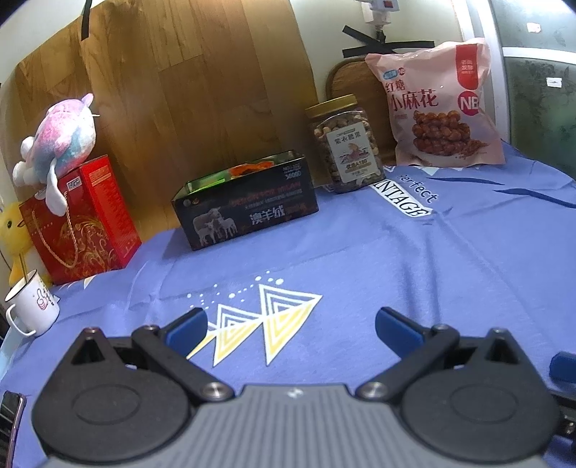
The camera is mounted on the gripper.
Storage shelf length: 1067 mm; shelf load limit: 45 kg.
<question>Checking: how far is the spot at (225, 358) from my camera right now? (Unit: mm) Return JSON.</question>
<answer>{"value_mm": 203}</answer>
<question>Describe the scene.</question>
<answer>A table with a blue covering holds a red box, a black open box, a lidded jar, a pink bag and a white mug. Wooden boards lean behind them, and a plush toy hangs by the red box. Black gripper parts show along the bottom edge.</answer>
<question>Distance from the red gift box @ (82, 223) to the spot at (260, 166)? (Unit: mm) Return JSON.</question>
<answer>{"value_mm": 329}</answer>
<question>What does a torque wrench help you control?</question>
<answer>It helps you control how tightly a bolt or nut is fastened.</answer>
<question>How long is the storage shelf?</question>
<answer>The storage shelf is 1067 mm long.</answer>
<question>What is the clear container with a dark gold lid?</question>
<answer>It is a jar with a label on its front.</answer>
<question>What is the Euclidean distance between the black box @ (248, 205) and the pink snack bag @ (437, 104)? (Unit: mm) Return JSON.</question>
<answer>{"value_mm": 354}</answer>
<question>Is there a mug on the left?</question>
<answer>Yes, a white one.</answer>
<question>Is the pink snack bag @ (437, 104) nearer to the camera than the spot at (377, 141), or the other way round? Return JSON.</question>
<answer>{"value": "pink snack bag @ (437, 104)"}</answer>
